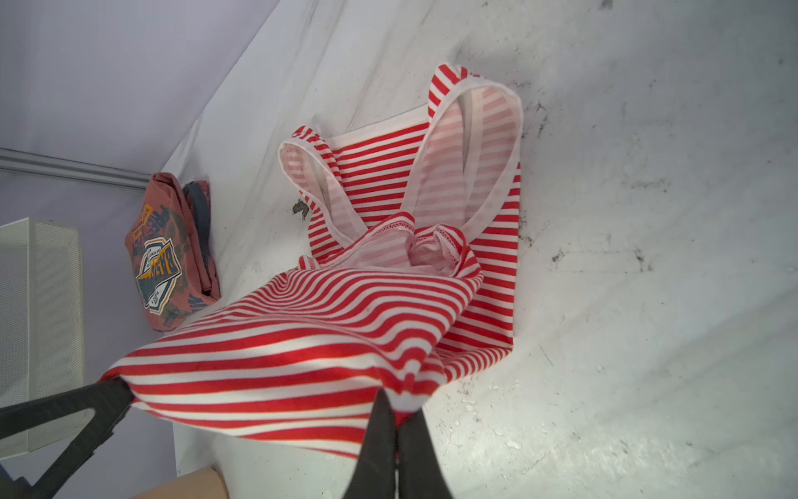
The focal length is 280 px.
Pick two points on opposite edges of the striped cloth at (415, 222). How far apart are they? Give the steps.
Actual size ~ 23.8 cm
Edges: (249, 438), (514, 94)
Size in the image = sqrt((514 - 249)**2 + (438 - 94)**2) = 434 px
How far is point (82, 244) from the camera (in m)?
0.59
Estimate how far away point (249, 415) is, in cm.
12.2
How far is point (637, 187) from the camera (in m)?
0.17
